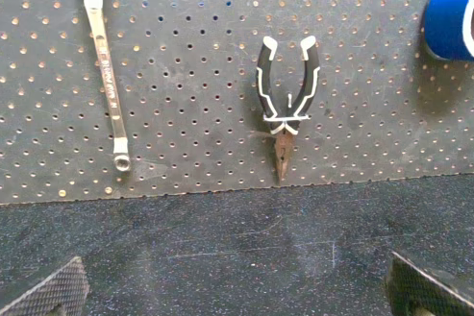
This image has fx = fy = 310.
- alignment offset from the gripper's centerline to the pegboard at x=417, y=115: Right: 207 millimetres, down: 46 millimetres
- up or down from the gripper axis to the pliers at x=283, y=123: Down
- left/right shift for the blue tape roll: Right: 202 millimetres
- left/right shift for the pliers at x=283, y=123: Right: 41 millimetres
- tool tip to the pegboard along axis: 297 millimetres
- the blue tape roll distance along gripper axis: 263 millimetres
